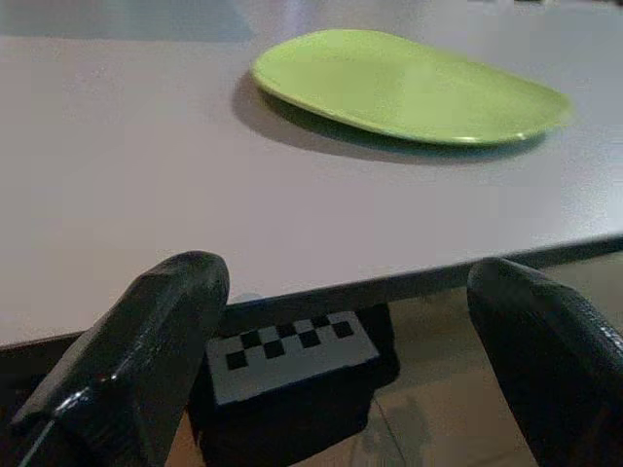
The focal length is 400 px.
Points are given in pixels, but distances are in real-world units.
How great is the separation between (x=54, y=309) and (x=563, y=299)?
0.149m

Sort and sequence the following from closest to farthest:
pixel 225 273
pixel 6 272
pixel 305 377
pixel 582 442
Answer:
pixel 582 442 → pixel 225 273 → pixel 6 272 → pixel 305 377

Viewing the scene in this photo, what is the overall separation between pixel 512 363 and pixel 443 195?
5.93 inches

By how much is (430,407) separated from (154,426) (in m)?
0.937

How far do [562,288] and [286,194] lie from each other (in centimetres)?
14.4

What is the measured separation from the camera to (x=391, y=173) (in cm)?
22.9

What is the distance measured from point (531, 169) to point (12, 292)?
0.278 metres

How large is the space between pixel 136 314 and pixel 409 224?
150mm

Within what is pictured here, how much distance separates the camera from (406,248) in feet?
0.591

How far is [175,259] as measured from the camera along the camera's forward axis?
9.0 centimetres

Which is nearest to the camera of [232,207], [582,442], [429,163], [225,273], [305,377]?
[582,442]

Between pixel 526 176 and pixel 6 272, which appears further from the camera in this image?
pixel 526 176

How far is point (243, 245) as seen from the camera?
169mm

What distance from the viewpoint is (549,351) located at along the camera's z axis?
68 mm

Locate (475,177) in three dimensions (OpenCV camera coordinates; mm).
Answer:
(96, -33, 237)

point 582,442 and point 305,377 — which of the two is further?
point 305,377

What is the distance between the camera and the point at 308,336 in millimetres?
719

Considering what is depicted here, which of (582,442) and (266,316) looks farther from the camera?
(266,316)

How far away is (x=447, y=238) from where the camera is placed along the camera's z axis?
0.621 feet

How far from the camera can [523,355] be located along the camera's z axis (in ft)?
0.246

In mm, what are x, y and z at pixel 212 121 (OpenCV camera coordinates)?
(-65, -71, 252)

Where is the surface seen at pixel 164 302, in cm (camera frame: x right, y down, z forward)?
(-2.7, 1.2, 7.0)

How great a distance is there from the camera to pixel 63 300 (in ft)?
0.454
